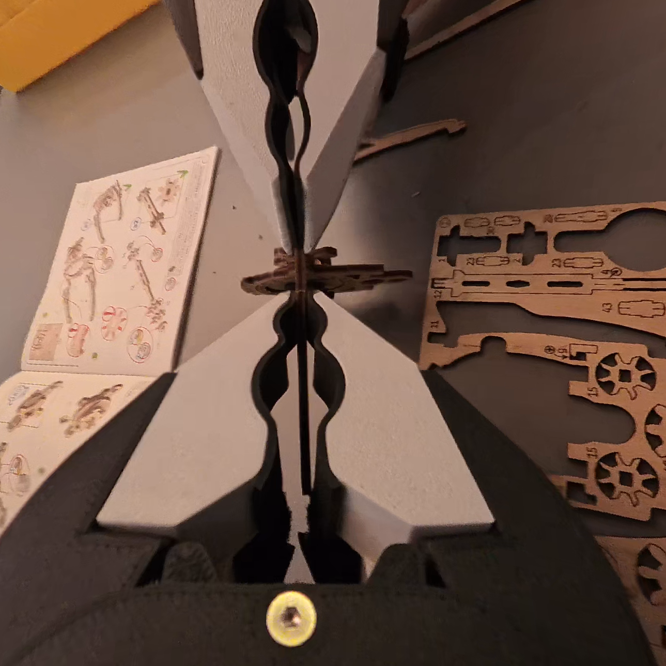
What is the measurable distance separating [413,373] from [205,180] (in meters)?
0.223

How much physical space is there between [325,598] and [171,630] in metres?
0.019

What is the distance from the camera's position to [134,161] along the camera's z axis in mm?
302

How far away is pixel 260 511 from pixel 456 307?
0.427ft

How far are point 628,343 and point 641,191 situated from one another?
0.060 m

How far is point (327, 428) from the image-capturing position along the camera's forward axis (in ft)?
0.267

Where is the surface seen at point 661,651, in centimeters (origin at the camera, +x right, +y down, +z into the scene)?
(9.2, 8.9, 12.5)

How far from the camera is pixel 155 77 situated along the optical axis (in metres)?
0.325

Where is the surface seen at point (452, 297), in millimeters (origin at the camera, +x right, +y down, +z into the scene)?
(49, -15, 177)

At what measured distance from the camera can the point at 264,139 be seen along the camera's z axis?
0.131m

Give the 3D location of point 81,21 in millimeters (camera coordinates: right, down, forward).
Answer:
(-231, -286, 364)

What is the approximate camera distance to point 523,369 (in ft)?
0.529

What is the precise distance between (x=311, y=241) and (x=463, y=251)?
0.258 feet

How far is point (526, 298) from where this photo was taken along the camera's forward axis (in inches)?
6.56

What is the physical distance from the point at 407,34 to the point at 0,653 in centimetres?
20.0

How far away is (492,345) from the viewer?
168 millimetres

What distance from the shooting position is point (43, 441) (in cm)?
22.6

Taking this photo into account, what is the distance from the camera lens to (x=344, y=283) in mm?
157
